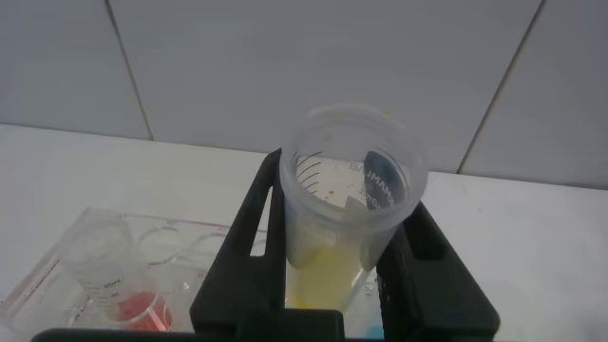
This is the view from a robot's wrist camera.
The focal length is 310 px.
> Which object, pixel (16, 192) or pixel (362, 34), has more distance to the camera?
My answer is pixel (16, 192).
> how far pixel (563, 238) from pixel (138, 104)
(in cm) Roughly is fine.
Around 50 centimetres, point to point.
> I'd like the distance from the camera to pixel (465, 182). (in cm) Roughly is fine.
38 centimetres, roughly.
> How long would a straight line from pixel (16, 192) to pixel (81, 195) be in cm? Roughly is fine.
Roughly 7 centimetres in a straight line.
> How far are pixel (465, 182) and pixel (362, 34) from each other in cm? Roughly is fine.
My estimate is 22 centimetres.
